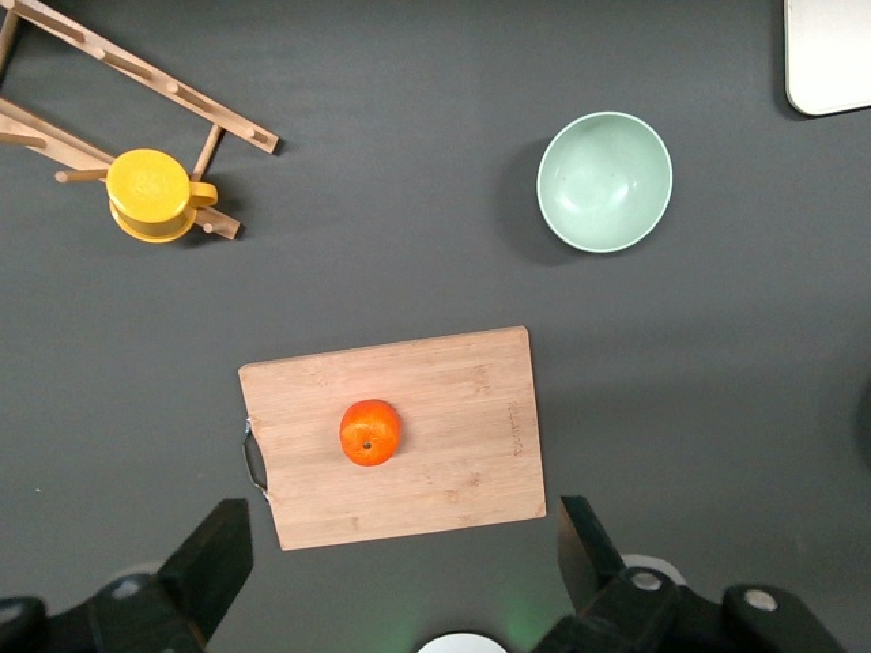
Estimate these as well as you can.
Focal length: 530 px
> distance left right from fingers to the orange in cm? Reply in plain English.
Around 6.4 cm to the left.
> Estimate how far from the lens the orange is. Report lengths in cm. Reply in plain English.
I'd estimate 55.5 cm.
